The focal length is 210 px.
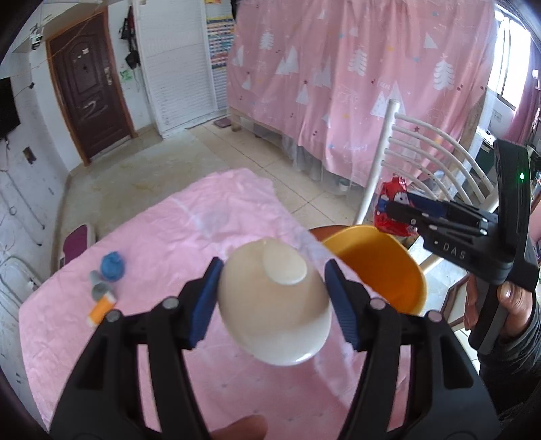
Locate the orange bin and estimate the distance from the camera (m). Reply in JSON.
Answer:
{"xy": [379, 264], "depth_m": 0.419}

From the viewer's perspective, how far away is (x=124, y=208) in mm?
1376

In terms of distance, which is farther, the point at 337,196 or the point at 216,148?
the point at 216,148

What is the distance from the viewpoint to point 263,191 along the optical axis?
0.319 m

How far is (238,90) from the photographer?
1635mm

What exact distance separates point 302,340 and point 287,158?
1700mm

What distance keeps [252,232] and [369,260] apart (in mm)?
321

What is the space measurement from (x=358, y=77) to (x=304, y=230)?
1118 mm

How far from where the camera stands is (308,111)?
124.1 centimetres

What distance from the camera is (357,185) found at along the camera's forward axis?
1207mm

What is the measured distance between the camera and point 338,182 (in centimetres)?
129.1

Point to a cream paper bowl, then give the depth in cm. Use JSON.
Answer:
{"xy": [274, 301], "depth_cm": 9.1}

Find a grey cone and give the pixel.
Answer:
(100, 289)

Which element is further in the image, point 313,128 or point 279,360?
point 313,128

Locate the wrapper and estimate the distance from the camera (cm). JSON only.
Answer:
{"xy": [394, 225], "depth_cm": 19.4}

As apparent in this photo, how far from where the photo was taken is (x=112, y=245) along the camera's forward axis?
0.239m

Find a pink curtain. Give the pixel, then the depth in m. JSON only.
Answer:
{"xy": [355, 85], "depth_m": 0.954}

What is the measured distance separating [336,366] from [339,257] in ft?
1.059

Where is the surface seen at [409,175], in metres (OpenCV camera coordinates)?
(0.354, -0.099, 0.452)

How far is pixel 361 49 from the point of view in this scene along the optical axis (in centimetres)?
81.3

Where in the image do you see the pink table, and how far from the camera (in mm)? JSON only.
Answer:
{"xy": [169, 237], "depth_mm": 247}

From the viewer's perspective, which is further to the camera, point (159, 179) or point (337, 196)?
point (159, 179)

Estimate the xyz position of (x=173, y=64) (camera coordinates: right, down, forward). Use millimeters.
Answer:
(-1080, -1618, 1626)
